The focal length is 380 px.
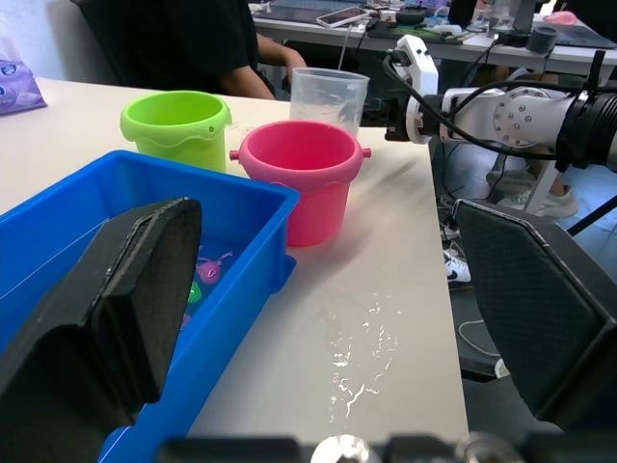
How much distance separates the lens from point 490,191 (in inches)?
62.92

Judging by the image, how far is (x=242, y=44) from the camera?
2.773 ft

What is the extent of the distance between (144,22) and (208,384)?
0.846 m

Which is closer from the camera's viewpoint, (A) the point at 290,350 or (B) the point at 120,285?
(B) the point at 120,285

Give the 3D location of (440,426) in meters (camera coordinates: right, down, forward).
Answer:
(0.083, 0.120, 0.229)

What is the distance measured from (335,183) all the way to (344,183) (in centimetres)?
1.2

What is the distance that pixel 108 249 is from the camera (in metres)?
0.064

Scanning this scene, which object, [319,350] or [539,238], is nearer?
[539,238]

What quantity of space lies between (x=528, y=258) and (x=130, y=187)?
1.173ft

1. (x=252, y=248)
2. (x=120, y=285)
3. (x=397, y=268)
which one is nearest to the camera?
(x=120, y=285)

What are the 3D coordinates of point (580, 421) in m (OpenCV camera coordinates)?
(0.046, 0.032, 0.061)

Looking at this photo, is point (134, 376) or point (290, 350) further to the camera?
point (290, 350)

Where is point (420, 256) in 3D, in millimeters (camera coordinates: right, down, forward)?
(110, 24, 358)

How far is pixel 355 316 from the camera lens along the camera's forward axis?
298 millimetres

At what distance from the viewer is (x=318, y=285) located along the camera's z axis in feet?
1.065

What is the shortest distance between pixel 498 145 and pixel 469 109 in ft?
0.160

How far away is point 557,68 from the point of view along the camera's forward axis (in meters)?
0.920

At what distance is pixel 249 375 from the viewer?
253 millimetres

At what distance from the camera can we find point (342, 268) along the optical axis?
34.3 centimetres

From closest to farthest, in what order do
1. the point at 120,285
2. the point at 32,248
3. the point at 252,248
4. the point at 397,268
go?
the point at 120,285 < the point at 252,248 < the point at 32,248 < the point at 397,268

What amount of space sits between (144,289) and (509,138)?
1.299ft

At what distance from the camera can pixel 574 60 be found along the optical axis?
0.898 metres

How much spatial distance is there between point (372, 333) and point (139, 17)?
2.803ft
